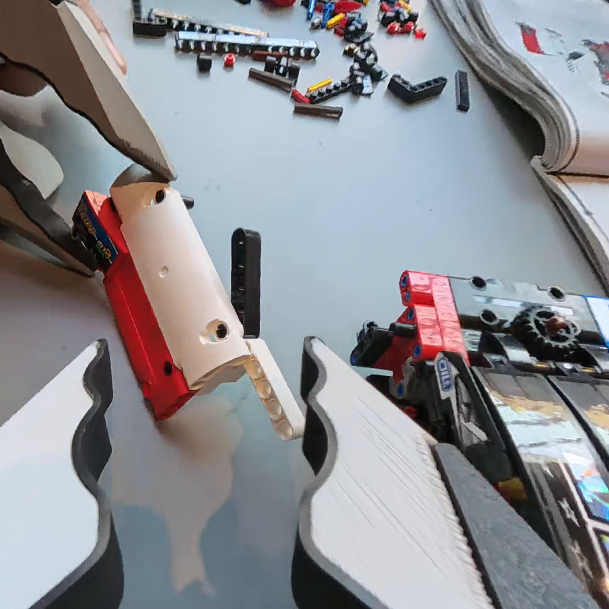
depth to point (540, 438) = 5.4 in
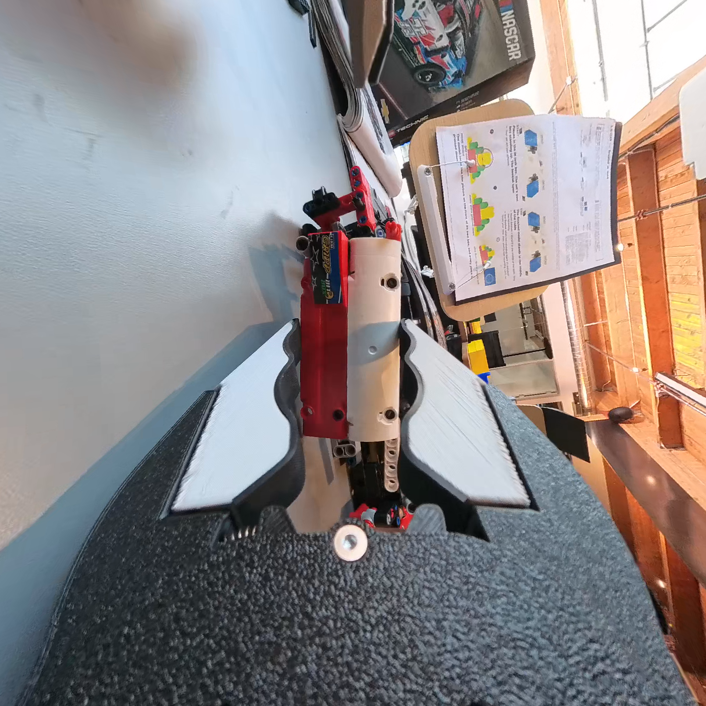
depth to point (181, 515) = 2.3 in
